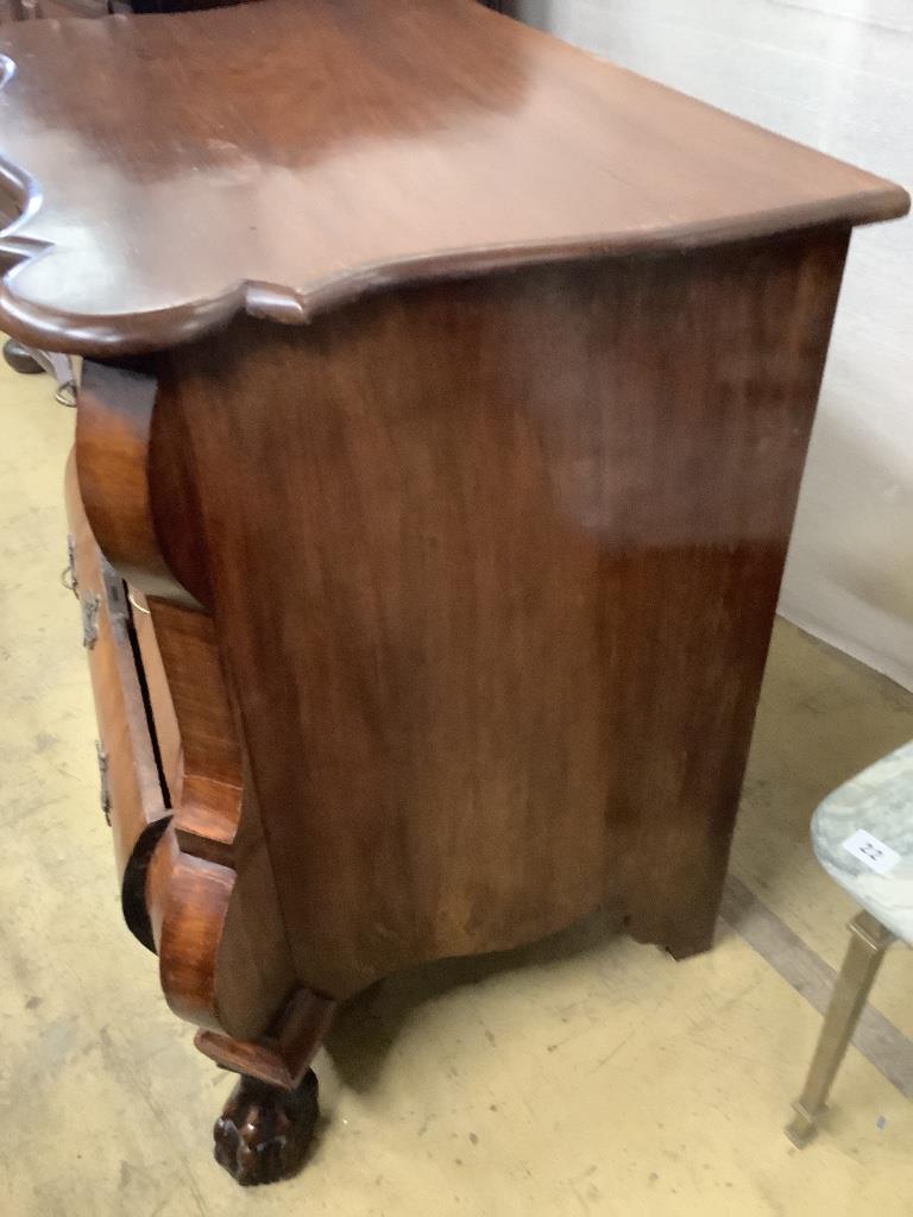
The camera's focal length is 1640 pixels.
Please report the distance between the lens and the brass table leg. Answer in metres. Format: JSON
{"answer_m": 1.65}
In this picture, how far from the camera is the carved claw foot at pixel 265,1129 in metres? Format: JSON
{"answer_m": 1.71}
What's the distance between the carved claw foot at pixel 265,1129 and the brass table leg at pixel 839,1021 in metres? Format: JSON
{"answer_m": 0.60}
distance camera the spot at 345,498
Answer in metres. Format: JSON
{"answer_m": 1.35}
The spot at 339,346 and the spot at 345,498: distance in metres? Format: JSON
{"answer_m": 0.14}
